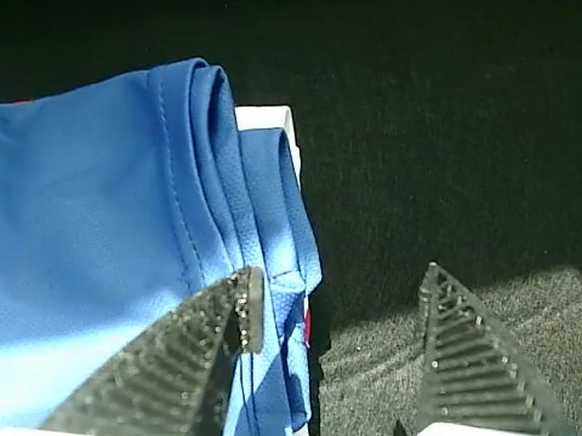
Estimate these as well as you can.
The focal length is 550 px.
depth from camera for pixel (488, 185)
28.3 cm.
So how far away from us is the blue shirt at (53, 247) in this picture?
16.7 cm.
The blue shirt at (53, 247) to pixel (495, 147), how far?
22.1 cm.
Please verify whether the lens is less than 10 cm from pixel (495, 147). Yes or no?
No.
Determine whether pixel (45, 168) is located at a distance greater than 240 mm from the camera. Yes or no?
No.
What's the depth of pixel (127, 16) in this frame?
25.1 cm.
